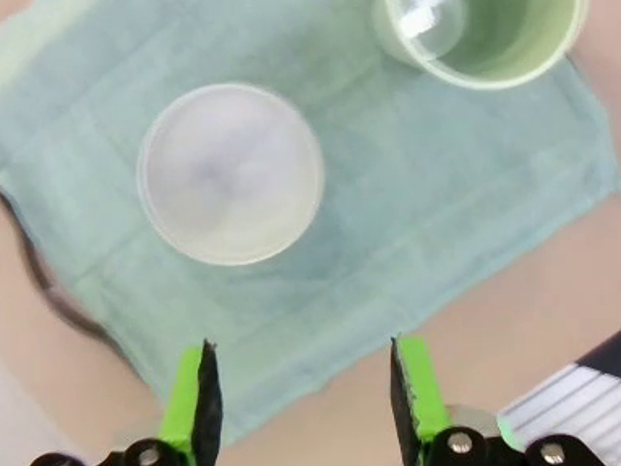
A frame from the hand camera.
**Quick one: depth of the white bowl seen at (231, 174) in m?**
0.410 meters

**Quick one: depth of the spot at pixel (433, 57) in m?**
0.384 meters

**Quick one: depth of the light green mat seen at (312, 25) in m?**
0.380 meters

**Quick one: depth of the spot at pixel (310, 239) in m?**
0.422 meters

